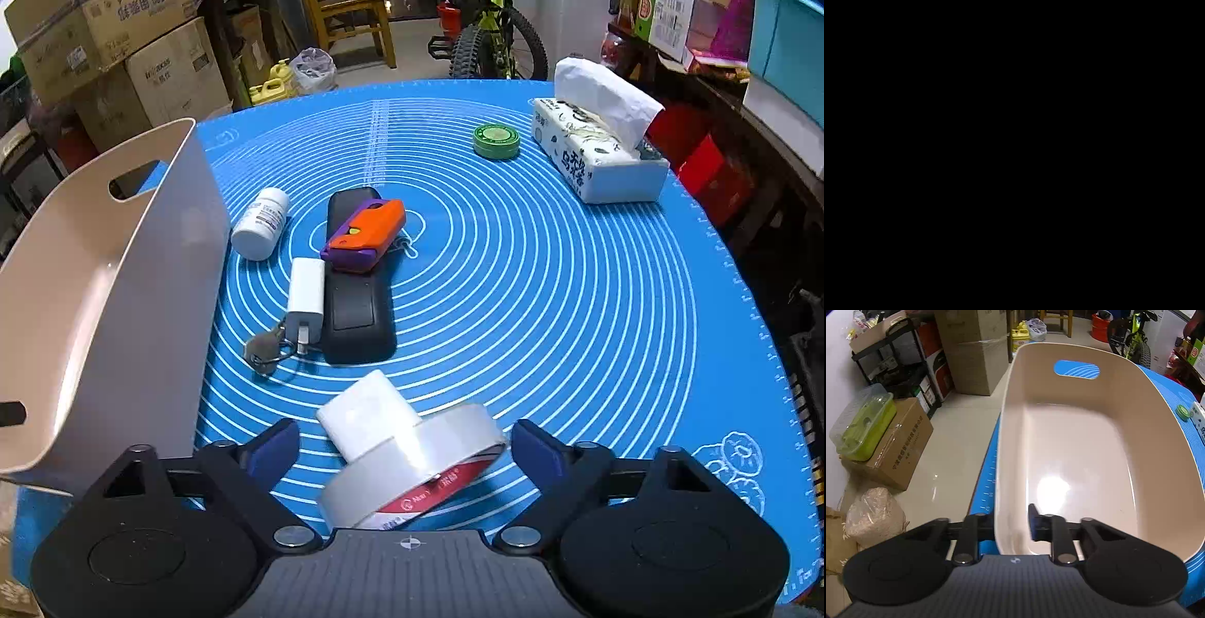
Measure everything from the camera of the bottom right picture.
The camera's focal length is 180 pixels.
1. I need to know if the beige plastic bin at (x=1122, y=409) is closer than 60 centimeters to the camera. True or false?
true
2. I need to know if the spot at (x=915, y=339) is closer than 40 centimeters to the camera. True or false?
false
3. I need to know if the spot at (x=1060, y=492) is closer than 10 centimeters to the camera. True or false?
false
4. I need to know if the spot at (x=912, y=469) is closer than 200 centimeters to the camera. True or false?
true
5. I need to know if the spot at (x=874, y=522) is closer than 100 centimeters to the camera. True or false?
true
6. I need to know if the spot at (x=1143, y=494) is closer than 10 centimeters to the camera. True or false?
false
